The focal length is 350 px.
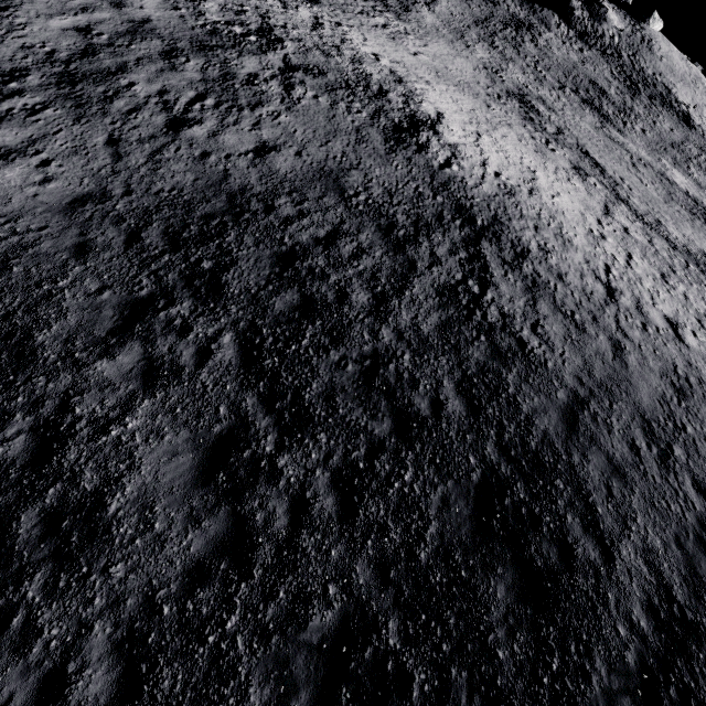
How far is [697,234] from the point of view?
28.5 m

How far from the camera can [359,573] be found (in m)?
6.63

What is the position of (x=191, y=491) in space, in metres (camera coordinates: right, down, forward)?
(-3.10, 2.65, 6.76)

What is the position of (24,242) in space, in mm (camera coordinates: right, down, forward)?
(-8091, -2733, 8703)

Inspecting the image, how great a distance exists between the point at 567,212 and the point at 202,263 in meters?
19.1

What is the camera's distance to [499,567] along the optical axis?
23.6 feet

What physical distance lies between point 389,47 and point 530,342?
29448mm

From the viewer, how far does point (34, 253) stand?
28.3 feet

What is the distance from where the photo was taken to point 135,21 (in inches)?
603

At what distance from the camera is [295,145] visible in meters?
13.9

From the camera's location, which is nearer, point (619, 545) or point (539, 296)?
point (619, 545)

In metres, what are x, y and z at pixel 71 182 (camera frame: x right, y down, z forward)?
(-7.98, -4.83, 10.00)

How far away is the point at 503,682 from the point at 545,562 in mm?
2338

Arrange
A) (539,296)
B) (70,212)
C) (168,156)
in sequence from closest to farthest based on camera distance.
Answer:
1. (70,212)
2. (168,156)
3. (539,296)

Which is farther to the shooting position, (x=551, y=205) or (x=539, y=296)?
(x=551, y=205)

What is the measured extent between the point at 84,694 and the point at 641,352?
55.4 feet

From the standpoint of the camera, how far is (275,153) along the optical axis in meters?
13.3

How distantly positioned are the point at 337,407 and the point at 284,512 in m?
2.54

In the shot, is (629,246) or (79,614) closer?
(79,614)

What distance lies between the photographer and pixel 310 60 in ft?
63.3

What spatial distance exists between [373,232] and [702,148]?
208ft

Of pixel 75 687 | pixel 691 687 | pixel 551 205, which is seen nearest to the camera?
pixel 75 687

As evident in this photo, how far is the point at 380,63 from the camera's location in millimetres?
24000
